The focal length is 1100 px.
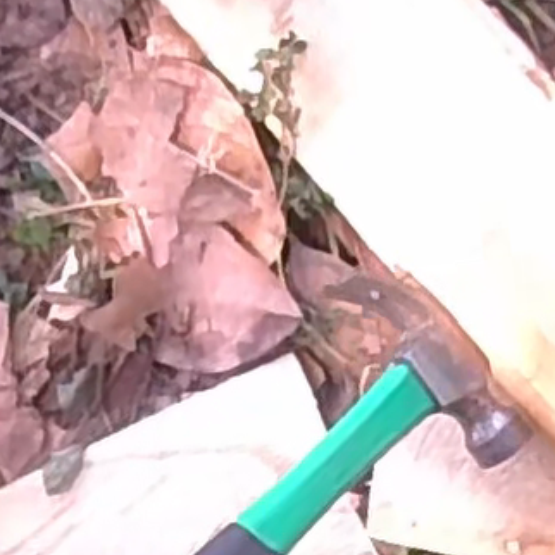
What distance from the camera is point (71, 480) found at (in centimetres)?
54.2

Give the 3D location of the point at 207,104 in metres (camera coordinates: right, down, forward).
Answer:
(-0.033, -0.084, 0.544)

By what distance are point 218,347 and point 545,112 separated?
0.191 metres

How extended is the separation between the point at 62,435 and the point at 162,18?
0.700 ft

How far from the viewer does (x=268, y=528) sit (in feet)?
1.170

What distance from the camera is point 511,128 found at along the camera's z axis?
51.4 cm

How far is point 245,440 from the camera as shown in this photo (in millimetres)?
528

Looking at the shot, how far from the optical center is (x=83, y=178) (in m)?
0.564

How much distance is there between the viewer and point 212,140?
0.537 metres

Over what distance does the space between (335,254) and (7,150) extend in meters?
0.177

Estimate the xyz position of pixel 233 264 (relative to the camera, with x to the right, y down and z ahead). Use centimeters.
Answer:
(-2.0, -0.6, 53.0)

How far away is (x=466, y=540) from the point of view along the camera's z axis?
1.459ft

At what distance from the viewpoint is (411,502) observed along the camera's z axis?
446mm

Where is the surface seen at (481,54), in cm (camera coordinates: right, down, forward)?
(9.7, -10.6, 51.8)

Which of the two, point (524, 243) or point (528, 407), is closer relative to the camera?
point (528, 407)

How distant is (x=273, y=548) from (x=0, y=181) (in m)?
0.295

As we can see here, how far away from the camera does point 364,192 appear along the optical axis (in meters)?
0.529

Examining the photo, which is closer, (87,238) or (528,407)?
(528,407)

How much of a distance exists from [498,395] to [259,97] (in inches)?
7.74

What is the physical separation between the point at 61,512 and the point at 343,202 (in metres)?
0.202
